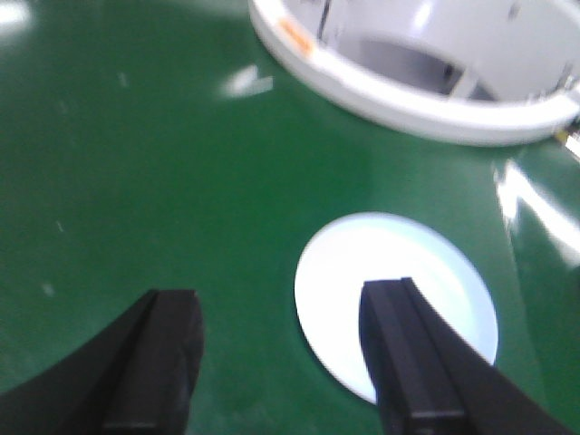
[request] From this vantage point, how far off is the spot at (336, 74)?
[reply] 22.4 in.
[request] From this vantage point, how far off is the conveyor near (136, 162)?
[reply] 18.6 in.
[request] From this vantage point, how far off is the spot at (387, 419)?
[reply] 3.5 in.
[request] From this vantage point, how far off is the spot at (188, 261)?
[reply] 16.2 in.
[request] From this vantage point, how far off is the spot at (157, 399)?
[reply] 3.0 in.
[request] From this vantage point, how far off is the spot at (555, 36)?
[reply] 33.5 in.
